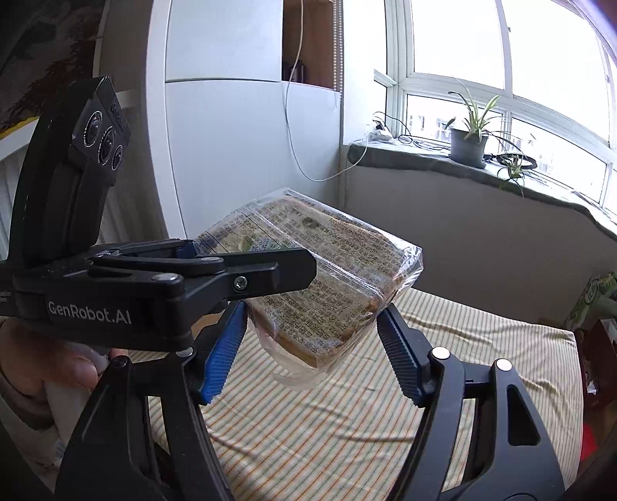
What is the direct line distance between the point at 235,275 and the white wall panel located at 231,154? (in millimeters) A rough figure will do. 458
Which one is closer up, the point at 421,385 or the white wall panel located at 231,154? point at 421,385
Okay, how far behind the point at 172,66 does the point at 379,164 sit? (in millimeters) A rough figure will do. 480
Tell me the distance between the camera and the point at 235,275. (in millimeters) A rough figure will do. 78
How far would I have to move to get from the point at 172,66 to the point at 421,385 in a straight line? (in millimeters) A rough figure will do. 496
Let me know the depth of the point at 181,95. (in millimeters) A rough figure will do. 315
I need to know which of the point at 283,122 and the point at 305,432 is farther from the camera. point at 283,122
